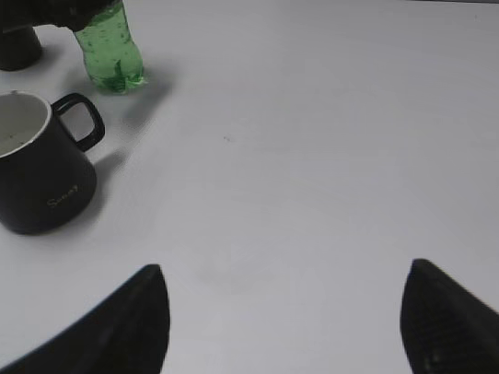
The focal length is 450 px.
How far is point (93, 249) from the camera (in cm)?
38.8
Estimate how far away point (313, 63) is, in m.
0.55
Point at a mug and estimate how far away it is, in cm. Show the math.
Location: (45, 174)
Endpoints: (50, 104), (50, 228)
Size in the image = 228 - 104 = 124 px
True size ≈ 10.4 cm
Depth = focal length * true size / size in the image = 450 * 10.4 / 124 = 37.7 cm
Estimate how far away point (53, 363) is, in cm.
7.5
